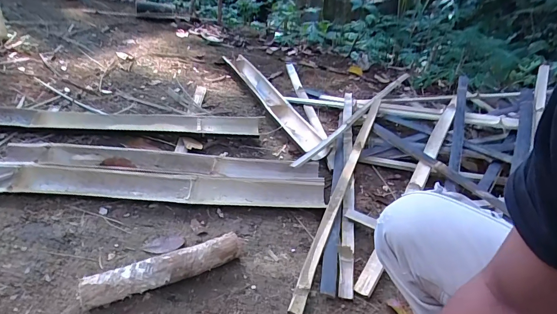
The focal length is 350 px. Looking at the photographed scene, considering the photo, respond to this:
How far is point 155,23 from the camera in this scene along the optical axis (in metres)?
2.293

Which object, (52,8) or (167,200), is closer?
(167,200)

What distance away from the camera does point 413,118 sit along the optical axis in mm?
1324

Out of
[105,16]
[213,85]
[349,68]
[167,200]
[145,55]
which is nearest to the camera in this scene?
[167,200]

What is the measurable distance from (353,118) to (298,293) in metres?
0.717

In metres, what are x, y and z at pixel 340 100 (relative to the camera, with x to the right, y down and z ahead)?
(0.257, -0.232, 1.436)

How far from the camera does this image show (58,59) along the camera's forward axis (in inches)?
61.53

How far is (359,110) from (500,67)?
1.141 m

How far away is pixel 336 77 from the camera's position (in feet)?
5.858

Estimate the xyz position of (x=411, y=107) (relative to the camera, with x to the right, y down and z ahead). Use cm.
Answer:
(52.5, -19.6, 137.3)

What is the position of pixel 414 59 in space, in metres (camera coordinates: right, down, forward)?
(0.775, -0.554, 1.990)

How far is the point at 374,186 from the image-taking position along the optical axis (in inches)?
42.43

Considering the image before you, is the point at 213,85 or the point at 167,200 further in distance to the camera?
the point at 213,85

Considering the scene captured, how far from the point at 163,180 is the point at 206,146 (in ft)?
0.793

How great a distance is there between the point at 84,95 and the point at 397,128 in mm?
1207

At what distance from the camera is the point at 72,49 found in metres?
1.681

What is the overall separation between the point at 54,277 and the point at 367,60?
182.4 centimetres

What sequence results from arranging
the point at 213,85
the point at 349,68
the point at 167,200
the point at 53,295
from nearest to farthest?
the point at 53,295
the point at 167,200
the point at 213,85
the point at 349,68

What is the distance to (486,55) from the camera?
6.191ft

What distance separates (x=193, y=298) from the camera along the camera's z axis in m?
0.726

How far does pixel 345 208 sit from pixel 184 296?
18.18 inches

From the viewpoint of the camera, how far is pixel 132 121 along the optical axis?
116.2 cm

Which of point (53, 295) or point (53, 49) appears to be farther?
point (53, 49)
